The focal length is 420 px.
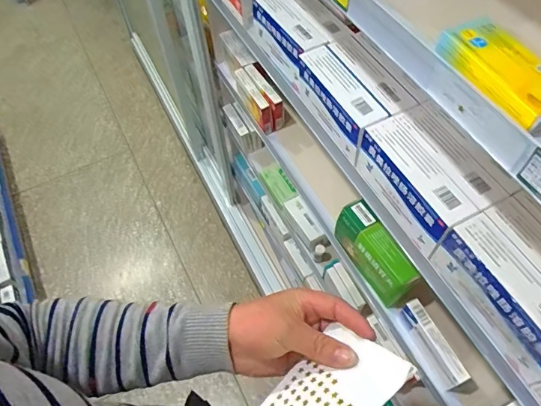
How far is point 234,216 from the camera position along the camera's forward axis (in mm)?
1603

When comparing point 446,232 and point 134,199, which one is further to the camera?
point 134,199

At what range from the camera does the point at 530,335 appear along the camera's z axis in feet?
1.25

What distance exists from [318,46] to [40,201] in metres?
1.49

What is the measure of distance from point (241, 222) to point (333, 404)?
4.223 feet

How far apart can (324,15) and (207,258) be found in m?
1.18

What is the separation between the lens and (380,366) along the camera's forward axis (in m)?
0.34

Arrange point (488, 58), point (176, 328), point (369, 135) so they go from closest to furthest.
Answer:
point (488, 58)
point (176, 328)
point (369, 135)

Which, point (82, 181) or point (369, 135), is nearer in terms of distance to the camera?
point (369, 135)

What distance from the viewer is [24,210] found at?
169.1 centimetres

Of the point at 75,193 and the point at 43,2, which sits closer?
the point at 75,193

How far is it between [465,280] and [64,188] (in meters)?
1.63

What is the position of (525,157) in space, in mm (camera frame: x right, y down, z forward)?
(185, -33, 305)

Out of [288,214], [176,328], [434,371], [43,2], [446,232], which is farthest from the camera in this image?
[43,2]

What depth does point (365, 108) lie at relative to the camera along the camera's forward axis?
51.7 centimetres

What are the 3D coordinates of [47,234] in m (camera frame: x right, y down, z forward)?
(-0.907, 0.130, 1.706)

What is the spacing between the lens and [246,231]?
5.242ft

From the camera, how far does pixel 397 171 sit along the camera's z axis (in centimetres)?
47.9

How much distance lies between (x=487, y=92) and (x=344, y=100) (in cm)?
21.9

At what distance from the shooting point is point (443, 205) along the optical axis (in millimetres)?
438

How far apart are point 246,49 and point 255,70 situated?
88 mm

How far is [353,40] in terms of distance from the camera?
59.9cm

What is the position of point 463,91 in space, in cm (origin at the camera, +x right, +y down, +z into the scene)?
(16.0, -9.3, 34.7)
